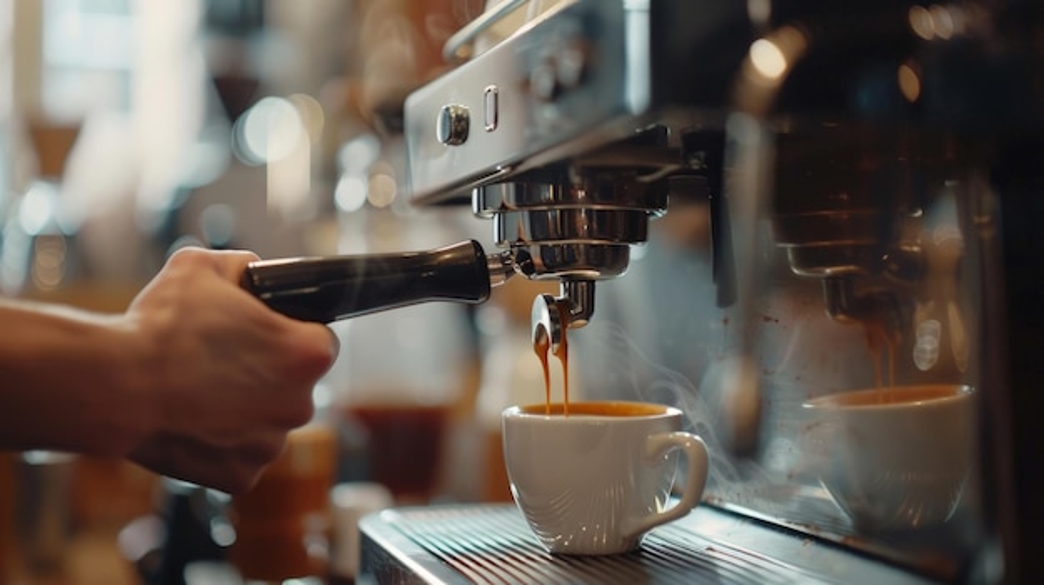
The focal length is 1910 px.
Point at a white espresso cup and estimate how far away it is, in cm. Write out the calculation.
Position in the image: (599, 472)
Opposite edges: (507, 472), (706, 472)
Apparent size = 706 − 507 = 199 px
Physical size ≈ 8.7 cm
Depth = focal length × physical size ÷ apparent size = 1910 × 8.7 ÷ 199 = 83.5 cm
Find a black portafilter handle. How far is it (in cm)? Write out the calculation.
Position in the image: (369, 282)
Opposite edges: (245, 289), (487, 272)
Apparent size = √((487 − 245)² + (289 − 272)²) = 243 px
Physical size ≈ 9.9 cm
Depth = focal length × physical size ÷ apparent size = 1910 × 9.9 ÷ 243 = 77.8 cm
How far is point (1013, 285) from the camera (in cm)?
71.6
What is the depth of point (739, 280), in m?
0.87
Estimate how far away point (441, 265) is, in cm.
80.0
